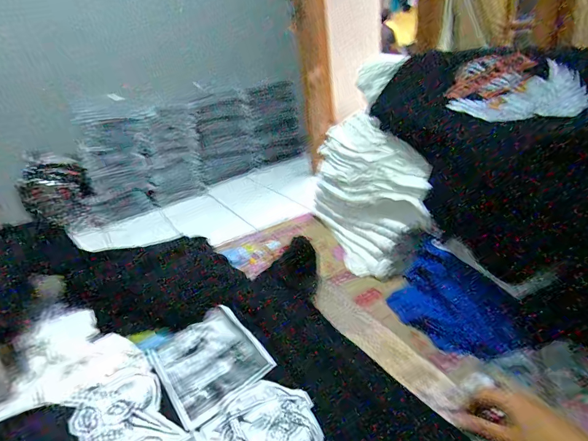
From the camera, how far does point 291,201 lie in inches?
76.87

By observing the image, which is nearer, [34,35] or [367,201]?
[367,201]

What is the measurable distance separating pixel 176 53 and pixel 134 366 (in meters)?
1.74

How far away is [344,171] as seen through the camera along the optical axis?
1292 mm

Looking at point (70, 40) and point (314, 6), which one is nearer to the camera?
point (70, 40)

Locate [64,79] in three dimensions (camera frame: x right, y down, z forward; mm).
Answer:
(-1145, -707, 1735)

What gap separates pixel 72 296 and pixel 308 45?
181.1 centimetres

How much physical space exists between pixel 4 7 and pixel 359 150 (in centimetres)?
163.2

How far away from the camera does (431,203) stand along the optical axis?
0.95 meters

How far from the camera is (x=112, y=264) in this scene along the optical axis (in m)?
1.36

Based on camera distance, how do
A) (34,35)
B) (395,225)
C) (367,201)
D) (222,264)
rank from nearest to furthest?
(395,225) < (367,201) < (222,264) < (34,35)

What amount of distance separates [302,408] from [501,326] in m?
0.57

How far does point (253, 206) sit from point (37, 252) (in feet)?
3.45

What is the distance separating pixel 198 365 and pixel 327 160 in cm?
102.3

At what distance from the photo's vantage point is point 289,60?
2.04 m

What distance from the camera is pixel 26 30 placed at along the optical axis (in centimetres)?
155.2

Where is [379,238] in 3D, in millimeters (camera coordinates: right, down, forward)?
(297, 60, 1183)

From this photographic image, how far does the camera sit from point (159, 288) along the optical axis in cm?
133.3

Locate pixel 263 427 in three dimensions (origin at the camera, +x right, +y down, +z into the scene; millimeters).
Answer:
(-39, 267, 443)

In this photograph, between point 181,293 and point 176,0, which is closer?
point 181,293

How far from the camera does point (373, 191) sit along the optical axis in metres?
1.18

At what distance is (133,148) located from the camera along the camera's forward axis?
6.417 ft

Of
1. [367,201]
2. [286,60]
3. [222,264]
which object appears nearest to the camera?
[367,201]
